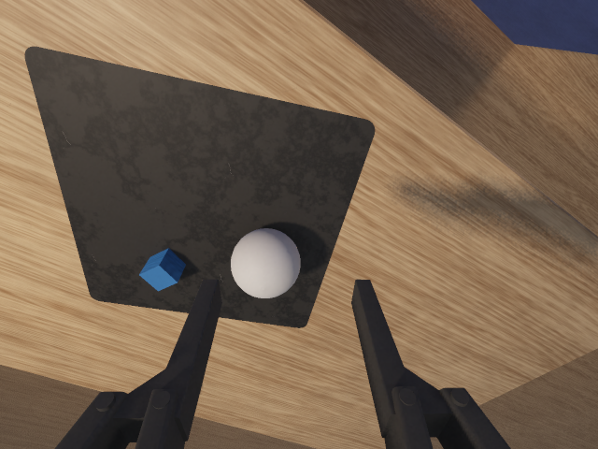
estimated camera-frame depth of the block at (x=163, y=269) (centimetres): 33
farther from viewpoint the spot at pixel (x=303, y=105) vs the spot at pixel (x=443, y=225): spot at pixel (x=443, y=225)
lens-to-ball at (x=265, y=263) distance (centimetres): 28
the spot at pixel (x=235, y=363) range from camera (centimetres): 49
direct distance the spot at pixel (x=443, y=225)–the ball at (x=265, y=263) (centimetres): 20
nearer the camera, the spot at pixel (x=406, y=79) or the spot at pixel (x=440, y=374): spot at pixel (x=440, y=374)
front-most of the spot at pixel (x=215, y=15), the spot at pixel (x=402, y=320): spot at pixel (x=215, y=15)
